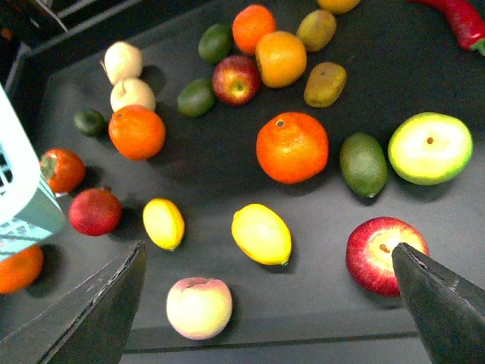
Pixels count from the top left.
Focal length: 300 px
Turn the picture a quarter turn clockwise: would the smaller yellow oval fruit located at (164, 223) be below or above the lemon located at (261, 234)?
above
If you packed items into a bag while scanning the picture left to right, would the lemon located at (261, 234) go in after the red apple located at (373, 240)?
no
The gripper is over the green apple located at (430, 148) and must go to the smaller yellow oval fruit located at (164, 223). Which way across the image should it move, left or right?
left
